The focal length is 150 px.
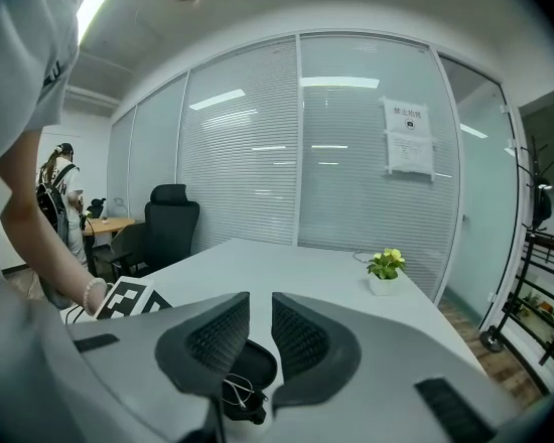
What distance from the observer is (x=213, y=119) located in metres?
0.981

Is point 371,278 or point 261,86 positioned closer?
point 371,278

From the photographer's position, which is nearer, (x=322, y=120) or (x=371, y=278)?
(x=371, y=278)

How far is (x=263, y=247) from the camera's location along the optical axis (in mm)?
899

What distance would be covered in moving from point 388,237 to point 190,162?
151.7 centimetres

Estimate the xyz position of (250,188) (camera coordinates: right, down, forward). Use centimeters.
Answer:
(-17.7, -21.8, 98.7)

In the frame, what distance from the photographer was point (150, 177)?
1243mm

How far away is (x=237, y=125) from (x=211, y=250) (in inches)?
33.99

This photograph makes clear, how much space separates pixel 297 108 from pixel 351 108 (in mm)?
333

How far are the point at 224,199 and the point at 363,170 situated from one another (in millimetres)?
928

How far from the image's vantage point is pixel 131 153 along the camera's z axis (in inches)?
51.51

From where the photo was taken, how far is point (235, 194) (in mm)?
1022

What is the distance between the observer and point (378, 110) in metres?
0.712

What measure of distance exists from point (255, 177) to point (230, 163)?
22.5 centimetres

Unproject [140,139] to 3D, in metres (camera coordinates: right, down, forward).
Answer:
(-1.577, -0.952, 1.236)

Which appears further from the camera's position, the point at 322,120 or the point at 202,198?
the point at 202,198

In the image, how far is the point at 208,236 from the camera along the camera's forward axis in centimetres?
113.2

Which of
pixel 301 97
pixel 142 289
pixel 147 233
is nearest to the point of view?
pixel 142 289

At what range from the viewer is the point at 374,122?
0.736m

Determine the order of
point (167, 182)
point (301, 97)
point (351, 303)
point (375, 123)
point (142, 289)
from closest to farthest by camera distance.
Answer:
1. point (142, 289)
2. point (351, 303)
3. point (375, 123)
4. point (301, 97)
5. point (167, 182)

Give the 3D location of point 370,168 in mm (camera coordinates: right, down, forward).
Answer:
(546, -300, 793)

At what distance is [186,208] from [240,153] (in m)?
0.573

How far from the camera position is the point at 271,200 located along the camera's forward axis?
962mm
